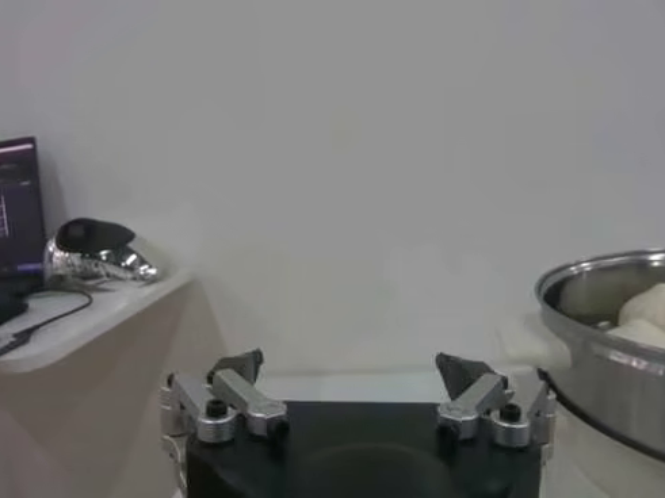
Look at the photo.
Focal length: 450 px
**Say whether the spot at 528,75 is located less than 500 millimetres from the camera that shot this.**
no

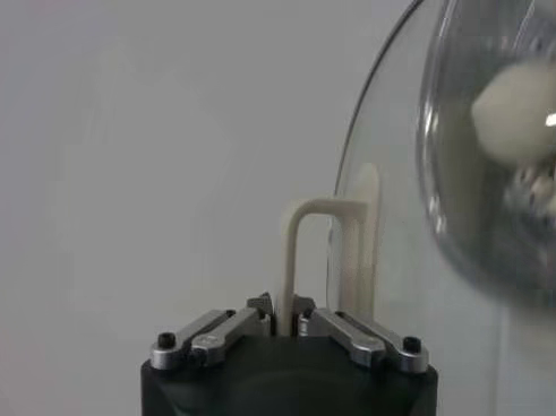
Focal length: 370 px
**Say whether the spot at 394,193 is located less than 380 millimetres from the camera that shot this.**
no

